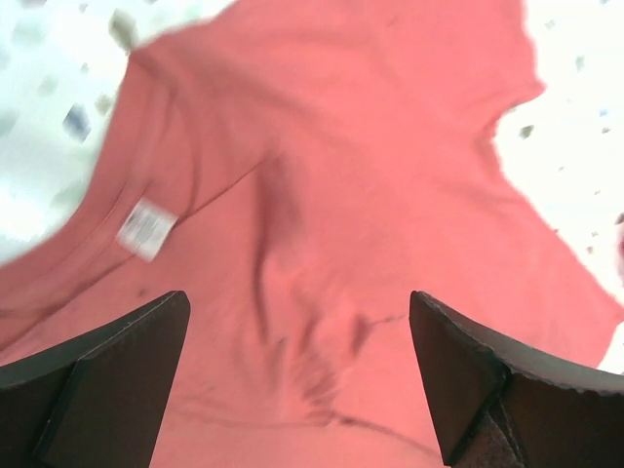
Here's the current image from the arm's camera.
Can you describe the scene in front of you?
A crumpled reddish-pink piece of fabric, probably a garment, lies on a pale surface scattered with small greyish specks. A small white tag shows on the left side of the fabric. Two dark gripper fingers reach in from the bottom corners, and the picture is somewhat blurry.
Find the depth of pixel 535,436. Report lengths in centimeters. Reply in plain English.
6.5 cm, roughly.
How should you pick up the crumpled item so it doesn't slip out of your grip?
Pinch a raised fold firmly.
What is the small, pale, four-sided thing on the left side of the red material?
A white label or tag.
